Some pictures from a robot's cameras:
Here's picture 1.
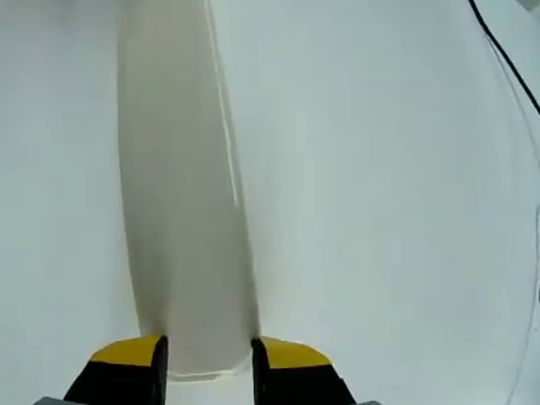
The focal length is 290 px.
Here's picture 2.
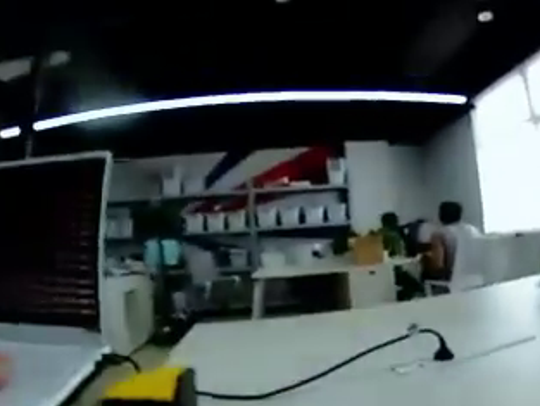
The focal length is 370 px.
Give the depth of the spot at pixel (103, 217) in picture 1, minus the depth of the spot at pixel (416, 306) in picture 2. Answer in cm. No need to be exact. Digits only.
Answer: -88
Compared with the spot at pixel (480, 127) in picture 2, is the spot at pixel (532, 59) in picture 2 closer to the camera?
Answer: yes
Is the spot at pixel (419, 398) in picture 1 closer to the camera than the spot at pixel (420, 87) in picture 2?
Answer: yes
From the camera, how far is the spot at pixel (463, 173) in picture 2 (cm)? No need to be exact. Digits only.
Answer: 437
